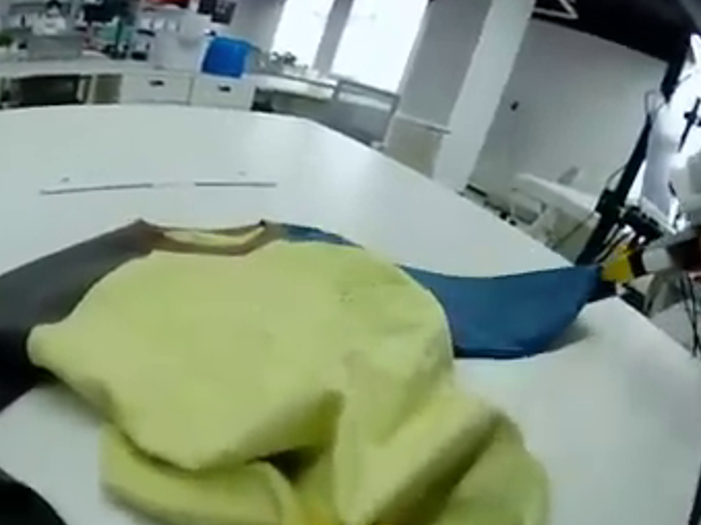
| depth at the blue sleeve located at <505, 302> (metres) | 0.41 |
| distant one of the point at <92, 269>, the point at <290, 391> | point at <92, 269> |
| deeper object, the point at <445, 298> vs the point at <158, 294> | point at <445, 298> |
